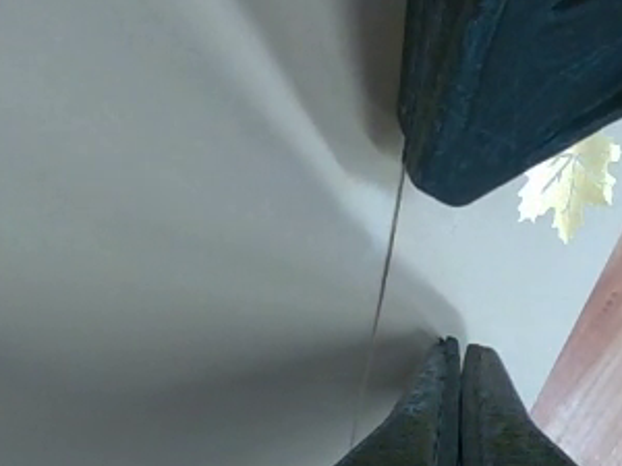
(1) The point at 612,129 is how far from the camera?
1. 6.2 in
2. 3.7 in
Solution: 1
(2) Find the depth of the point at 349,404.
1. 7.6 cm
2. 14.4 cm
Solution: 2
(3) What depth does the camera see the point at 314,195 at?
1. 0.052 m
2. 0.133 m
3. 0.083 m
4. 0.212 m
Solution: 2
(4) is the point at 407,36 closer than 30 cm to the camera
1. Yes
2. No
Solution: 1
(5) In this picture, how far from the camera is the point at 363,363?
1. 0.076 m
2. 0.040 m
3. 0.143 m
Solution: 3
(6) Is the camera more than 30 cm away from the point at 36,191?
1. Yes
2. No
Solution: 2
